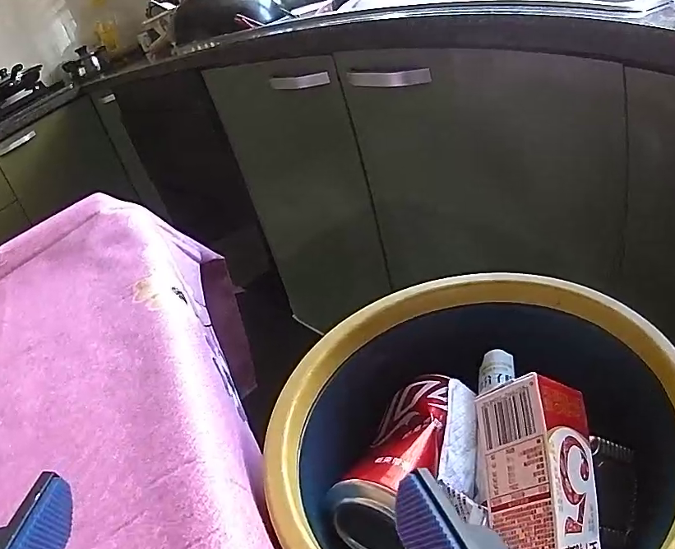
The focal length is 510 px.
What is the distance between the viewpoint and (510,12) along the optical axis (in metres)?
0.443

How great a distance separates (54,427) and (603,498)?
0.293 m

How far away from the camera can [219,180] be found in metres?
1.191

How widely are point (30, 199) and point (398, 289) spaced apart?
1376 millimetres

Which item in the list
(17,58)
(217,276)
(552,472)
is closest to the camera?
(552,472)

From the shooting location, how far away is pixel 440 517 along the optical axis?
0.094 meters

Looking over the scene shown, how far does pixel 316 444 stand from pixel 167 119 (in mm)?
1148

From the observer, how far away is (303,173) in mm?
900

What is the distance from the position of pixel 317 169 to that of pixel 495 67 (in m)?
0.423

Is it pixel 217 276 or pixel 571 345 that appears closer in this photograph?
pixel 571 345

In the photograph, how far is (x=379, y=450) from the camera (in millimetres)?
267

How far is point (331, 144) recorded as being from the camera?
0.792 metres

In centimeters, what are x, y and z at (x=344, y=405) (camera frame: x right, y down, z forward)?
(0.6, 7.7, 29.7)

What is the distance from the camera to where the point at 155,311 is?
287 mm

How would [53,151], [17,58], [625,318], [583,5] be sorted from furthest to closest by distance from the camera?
[17,58], [53,151], [583,5], [625,318]

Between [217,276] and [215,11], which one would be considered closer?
[217,276]

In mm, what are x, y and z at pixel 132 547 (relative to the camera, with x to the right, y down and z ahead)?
(-73, 101, 157)

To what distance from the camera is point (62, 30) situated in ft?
6.081

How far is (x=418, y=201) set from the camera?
2.346ft

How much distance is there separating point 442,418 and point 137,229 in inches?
11.06

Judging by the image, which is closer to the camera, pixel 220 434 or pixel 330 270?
pixel 220 434

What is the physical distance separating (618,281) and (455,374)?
12.03 inches

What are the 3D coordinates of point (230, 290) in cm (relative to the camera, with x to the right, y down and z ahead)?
(-12.7, 1.9, 59.5)
